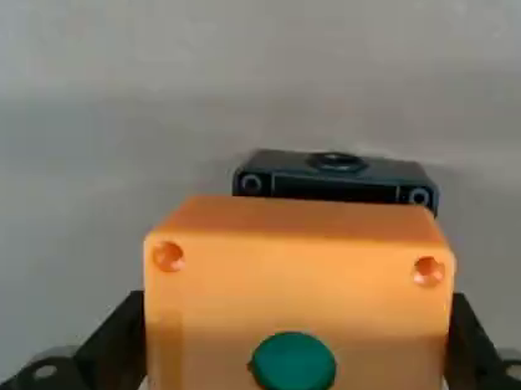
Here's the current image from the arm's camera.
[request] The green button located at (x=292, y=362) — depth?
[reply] 11.7 centimetres.
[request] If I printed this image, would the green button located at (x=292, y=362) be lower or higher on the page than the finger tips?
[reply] Lower.
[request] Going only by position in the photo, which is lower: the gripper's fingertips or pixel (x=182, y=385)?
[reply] Pixel (x=182, y=385).
